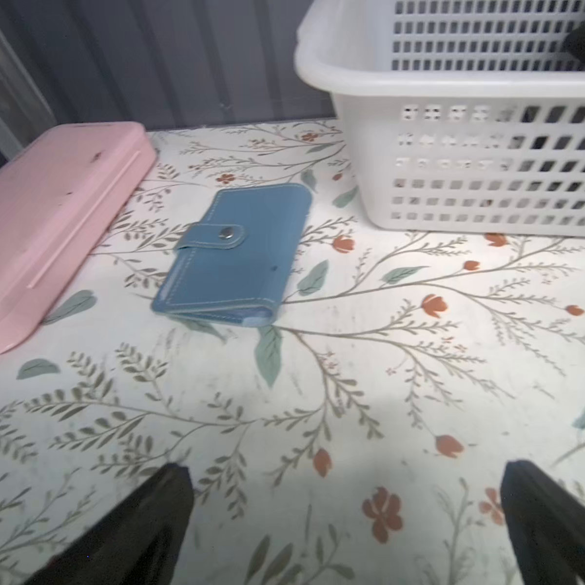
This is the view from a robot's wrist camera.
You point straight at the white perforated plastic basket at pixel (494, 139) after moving 0.076m to the right and 0.078m up.
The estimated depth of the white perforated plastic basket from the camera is 0.163m.
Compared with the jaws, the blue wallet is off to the left.
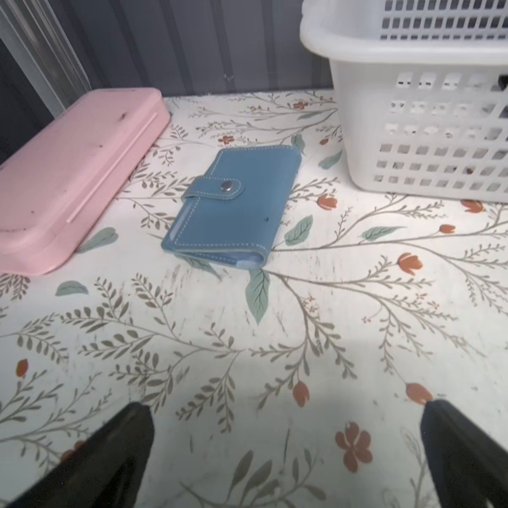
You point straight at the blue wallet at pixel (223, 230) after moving 0.039m to the left and 0.018m up.
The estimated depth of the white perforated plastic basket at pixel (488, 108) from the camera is 0.147m.
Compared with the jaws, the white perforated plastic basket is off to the right.
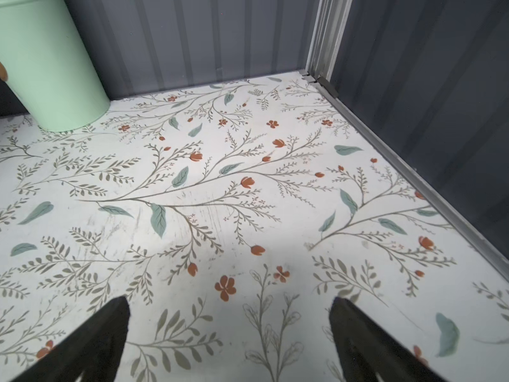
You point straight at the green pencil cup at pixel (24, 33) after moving 0.238m to the left and 0.126m up.
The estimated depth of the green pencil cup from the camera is 0.238m.
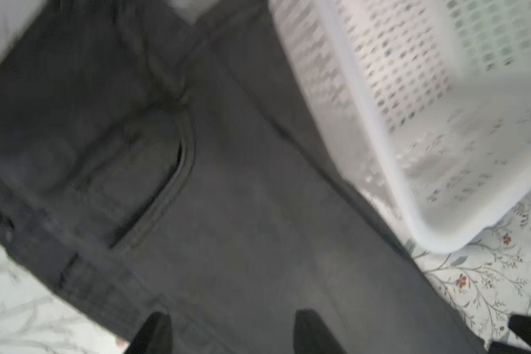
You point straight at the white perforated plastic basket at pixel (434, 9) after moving 0.225m to the right and 0.084m up.
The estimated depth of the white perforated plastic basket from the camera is 0.314m.
